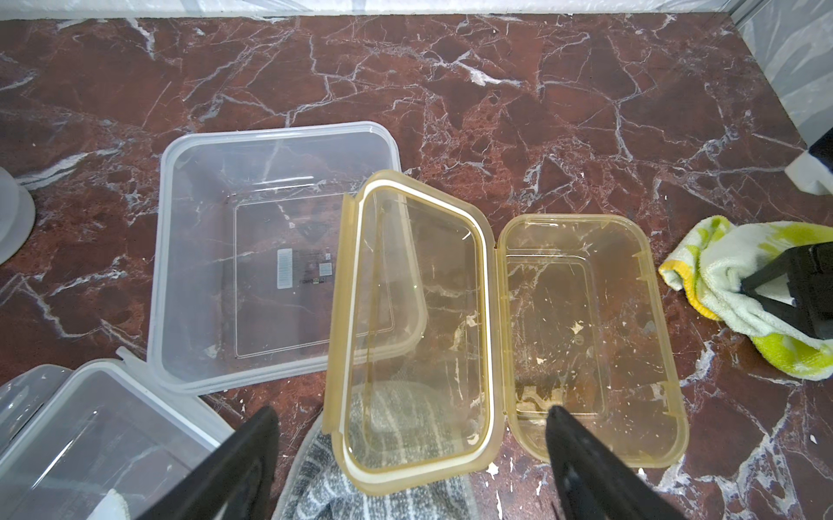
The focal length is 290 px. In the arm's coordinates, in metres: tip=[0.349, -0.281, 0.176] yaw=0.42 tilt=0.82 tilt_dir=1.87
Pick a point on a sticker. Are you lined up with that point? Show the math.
Sticker: pixel (284, 253)
Spot straight below the gripper: (391, 393)
Offset right in the picture ~ -0.100 m
Offset up in the picture ~ 0.112 m
Picture right, in the arm's axes = (cos(yaw), sin(yaw)) = (cos(0.42), sin(0.42)) = (0.913, 0.408)
Picture up, in the arm's axes = (-sin(yaw), cos(yaw)) = (-0.408, 0.913)
Move = offset right * picture right + offset up * picture up = -0.100 * (0.913, 0.408) + 0.112 * (-0.408, 0.913) = (-0.137, 0.061) m
Goal = tip + move = (0.349, -0.281) + (-0.137, 0.061) = (0.212, -0.220) m
Distance to move = sqrt((-0.137)**2 + 0.061**2) = 0.150 m
Lined up (within 0.02 m)? 0.150 >= 0.02, so no
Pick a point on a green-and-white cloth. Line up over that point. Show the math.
Green-and-white cloth: pixel (721, 251)
Spot straight below the gripper: (391, 393)
Offset right in the picture ~ 0.318 m
Offset up in the picture ~ 0.116 m
Picture right, in the arm's axes = (cos(yaw), sin(yaw)) = (cos(0.42), sin(0.42)) = (0.913, 0.408)
Picture up, in the arm's axes = (-sin(yaw), cos(yaw)) = (-0.408, 0.913)
Move = offset right * picture right + offset up * picture up = 0.318 * (0.913, 0.408) + 0.116 * (-0.408, 0.913) = (0.243, 0.236) m
Goal = tip + move = (0.349, -0.281) + (0.243, 0.236) = (0.592, -0.045) m
Distance to move = sqrt(0.243**2 + 0.236**2) = 0.339 m
Lined up before the move (within 0.02 m)? 0.339 >= 0.02, so no
